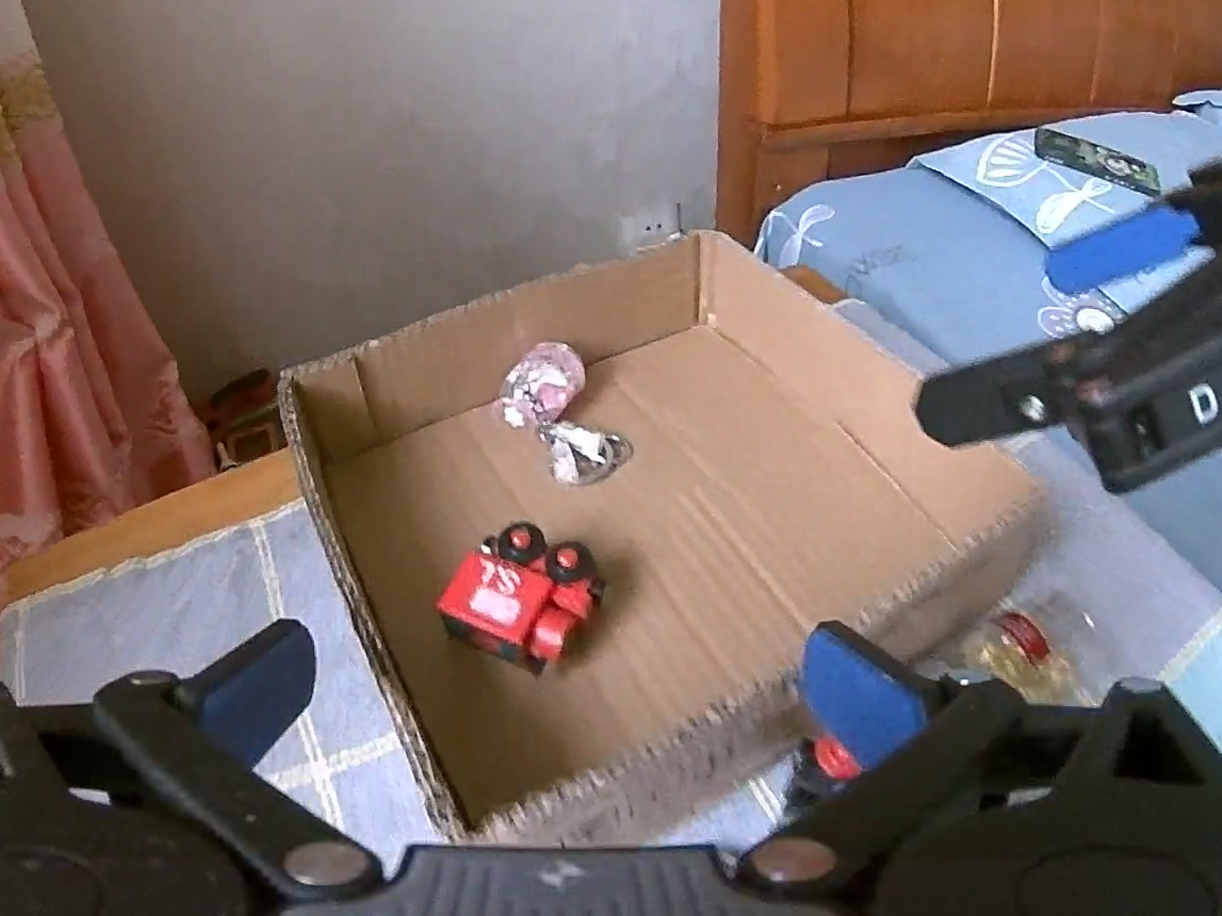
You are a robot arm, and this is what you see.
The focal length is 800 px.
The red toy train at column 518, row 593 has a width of 50 millimetres.
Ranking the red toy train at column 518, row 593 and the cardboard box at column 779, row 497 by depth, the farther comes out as the cardboard box.
